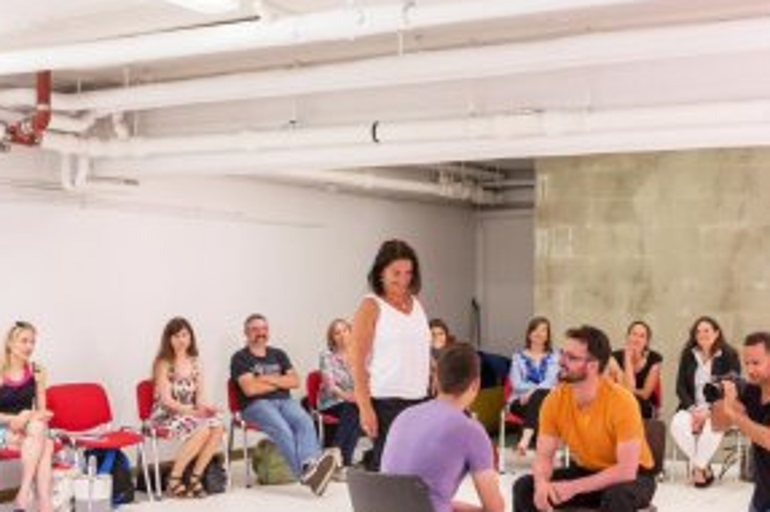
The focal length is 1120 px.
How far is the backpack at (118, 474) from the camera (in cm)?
657.0
